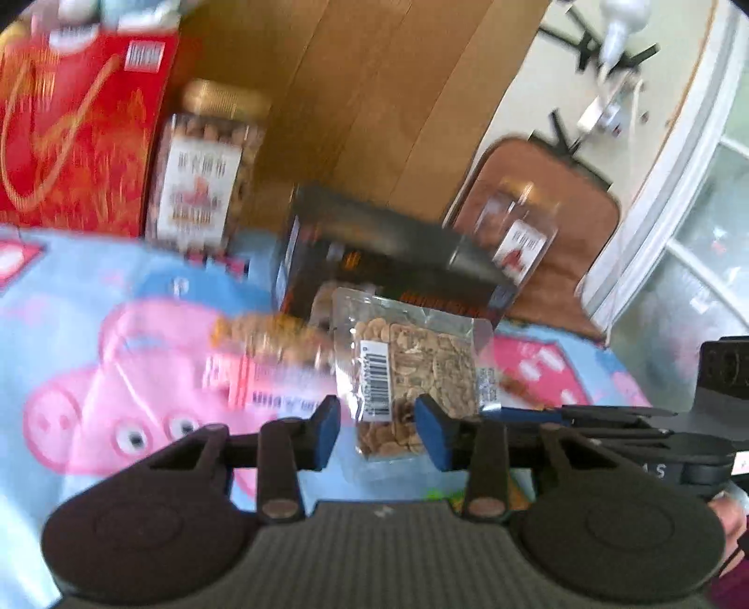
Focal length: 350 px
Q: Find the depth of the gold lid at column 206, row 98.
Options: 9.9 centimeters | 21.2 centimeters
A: 21.2 centimeters
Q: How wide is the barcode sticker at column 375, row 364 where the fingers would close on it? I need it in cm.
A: 1.4 centimeters.
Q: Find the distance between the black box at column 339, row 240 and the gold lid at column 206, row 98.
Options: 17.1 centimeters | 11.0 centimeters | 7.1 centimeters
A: 17.1 centimeters
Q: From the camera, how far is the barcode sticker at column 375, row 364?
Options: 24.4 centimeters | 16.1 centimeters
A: 16.1 centimeters
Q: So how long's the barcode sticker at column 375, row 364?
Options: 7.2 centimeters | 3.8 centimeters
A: 3.8 centimeters
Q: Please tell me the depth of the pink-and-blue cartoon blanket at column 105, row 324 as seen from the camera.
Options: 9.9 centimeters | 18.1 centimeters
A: 18.1 centimeters
